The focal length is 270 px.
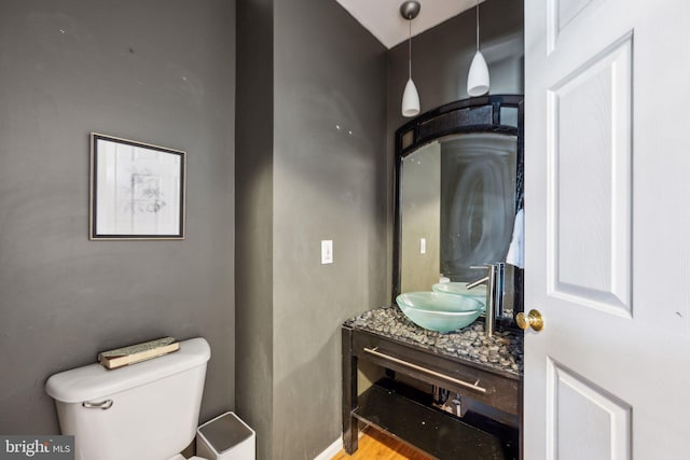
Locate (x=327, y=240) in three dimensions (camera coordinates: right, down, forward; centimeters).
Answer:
(-10, 6, 146)

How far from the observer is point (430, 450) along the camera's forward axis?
1.24 metres

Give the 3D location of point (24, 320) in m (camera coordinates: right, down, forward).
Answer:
(-1.05, 0.30, 0.89)

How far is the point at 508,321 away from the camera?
1.33 meters

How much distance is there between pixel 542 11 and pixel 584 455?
4.09ft

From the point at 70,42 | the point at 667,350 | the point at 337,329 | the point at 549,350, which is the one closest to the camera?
the point at 667,350

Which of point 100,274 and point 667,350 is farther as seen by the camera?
point 100,274

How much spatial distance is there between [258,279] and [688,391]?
1299 mm

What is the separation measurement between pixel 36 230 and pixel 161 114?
62cm

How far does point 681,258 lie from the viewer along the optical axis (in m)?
0.47

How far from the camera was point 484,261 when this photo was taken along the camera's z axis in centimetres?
146

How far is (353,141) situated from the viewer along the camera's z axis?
5.29 ft

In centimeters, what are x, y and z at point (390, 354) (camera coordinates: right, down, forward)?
(23, 62, 134)

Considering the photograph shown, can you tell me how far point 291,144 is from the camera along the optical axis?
4.17 ft

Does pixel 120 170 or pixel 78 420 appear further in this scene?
pixel 120 170

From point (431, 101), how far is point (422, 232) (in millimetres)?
798

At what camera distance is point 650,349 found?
517mm

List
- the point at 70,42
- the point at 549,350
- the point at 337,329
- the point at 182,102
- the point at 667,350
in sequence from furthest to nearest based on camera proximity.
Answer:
the point at 337,329
the point at 182,102
the point at 70,42
the point at 549,350
the point at 667,350

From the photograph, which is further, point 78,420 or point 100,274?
point 100,274

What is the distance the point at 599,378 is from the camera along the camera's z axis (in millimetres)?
624

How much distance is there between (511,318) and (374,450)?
1.07 meters

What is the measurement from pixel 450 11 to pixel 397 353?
6.14 feet

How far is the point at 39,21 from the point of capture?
91cm
